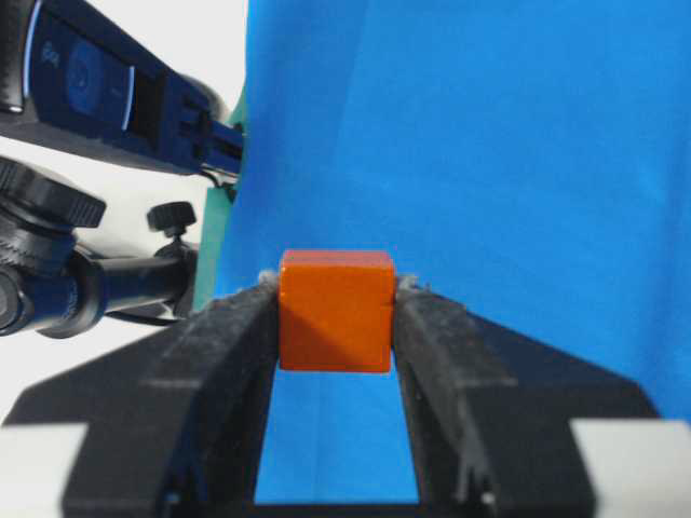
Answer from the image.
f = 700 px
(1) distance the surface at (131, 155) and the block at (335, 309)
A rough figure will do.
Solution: Best guess: 9 centimeters.
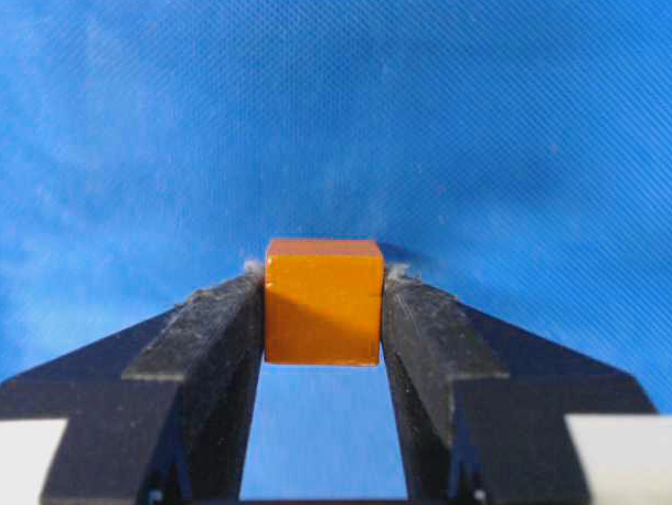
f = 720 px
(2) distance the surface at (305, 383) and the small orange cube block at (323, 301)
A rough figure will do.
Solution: Best guess: 5 centimeters.
